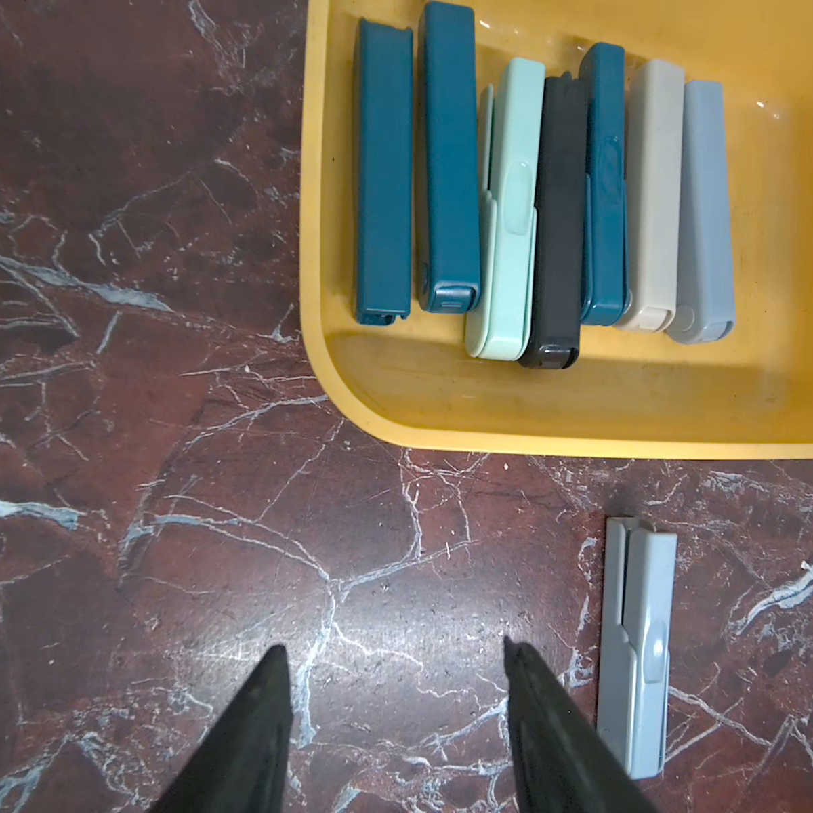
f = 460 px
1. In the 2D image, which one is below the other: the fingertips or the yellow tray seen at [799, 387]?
The fingertips.
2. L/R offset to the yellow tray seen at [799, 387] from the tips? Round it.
Right 11 in.
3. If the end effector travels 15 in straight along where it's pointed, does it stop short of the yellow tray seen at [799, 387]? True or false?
False.
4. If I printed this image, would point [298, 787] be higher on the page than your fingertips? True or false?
False.
